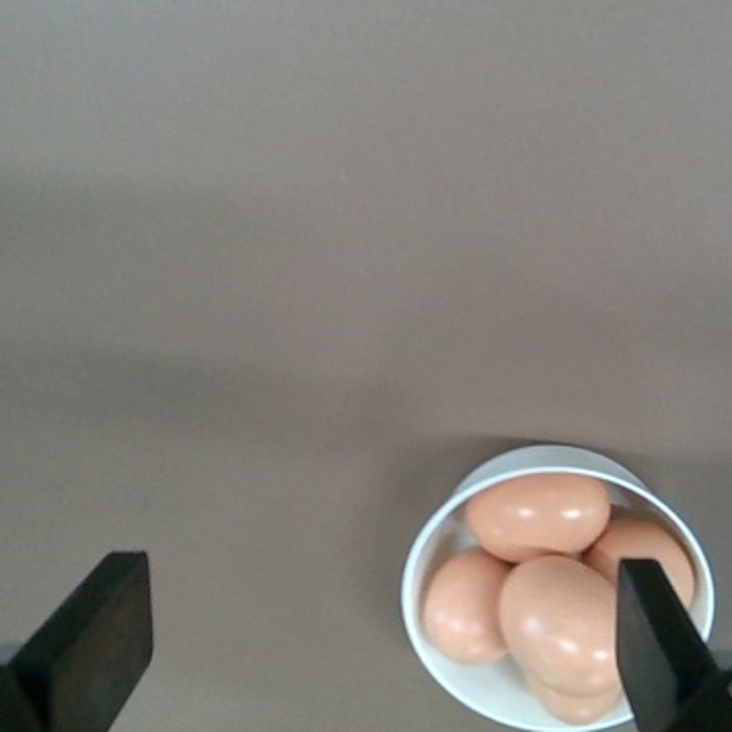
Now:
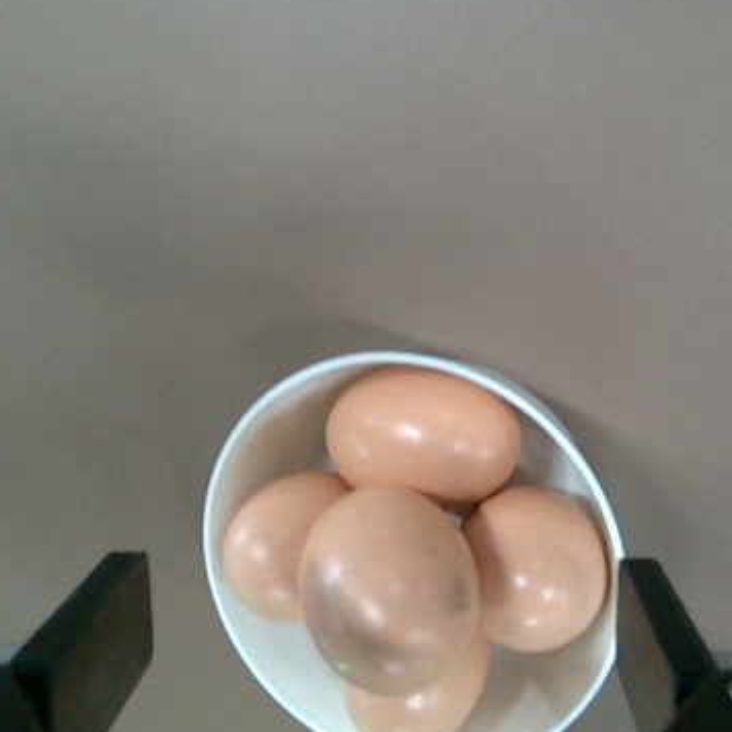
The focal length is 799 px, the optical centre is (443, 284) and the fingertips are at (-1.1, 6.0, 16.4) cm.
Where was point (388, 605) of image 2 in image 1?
[579, 641]
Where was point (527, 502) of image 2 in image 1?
[625, 535]
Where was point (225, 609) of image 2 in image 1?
[435, 667]
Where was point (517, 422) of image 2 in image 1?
[600, 484]
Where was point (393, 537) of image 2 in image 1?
[574, 599]
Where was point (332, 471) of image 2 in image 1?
[475, 547]
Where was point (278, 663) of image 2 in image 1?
[483, 691]
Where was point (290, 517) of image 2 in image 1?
[468, 593]
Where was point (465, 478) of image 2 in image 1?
[579, 531]
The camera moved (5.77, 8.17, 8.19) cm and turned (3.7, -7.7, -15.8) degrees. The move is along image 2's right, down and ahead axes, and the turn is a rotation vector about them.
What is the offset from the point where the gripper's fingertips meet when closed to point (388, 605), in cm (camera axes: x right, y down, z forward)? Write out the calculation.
Match in image 1: (579, 641)
Lens distortion: small
Corrected for the turn = (579, 641) rotated by (-3.7, 7.7, 15.8) degrees = (580, 755)
Disparity in x = 580 − 388 = 192 px
Pixels from centre = 580 − 443 = 137 px
Depth = (focal length × move right − pixels from centre × move ahead) / disparity = (799 × 5.77 − 137 × 8.19) / 192 = (4610.23 − 1122.03) / 192 = 3488.2 / 192 = 18.2 cm
Right of the camera = (x − centre x) × depth / focal length = (388 − 443) × 18.2 / 799 = -1.3 cm
Down from the camera = (y − centre y) × depth / focal length = (605 − 284) × 18.2 / 799 = 7.3 cm
From the fingertips = (right, down, depth) − fingertips = (-1.3, 7.3, 18.2) − (-1.1, 6.0, 16.4) = (-0.2, 1.3, 1.8) cm
Would the fingertips close on that exact spot? no
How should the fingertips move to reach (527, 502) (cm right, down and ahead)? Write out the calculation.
Match in image 1: (625, 535)
Lens distortion: small
Corrected for the turn = (625, 535) rotated by (-3.7, 7.7, 15.8) degrees = (658, 661)
Disparity in y = 661 − 502 = 159 px
Pixels from centre = 661 − 284 = 377 px
Depth = (focal length × move down − pixels from centre × move ahead) / disparity = (799 × 8.17 − 377 × 8.19) / 159 = (6527.83 − 3087.63) / 159 = 3440.2 / 159 = 21.6 cm
Right of the camera = (x − centre x) × depth / focal length = (527 − 443) × 21.6 / 799 = 2.3 cm
Down from the camera = (y − centre y) × depth / focal length = (502 − 284) × 21.6 / 799 = 5.9 cm
From the fingertips = (right, down, depth) − fingertips = (2.3, 5.9, 21.6) − (-1.1, 6.0, 16.4) = (3.4, -0.1, 5.2) cm
Would the fingertips close on that exact spot? no
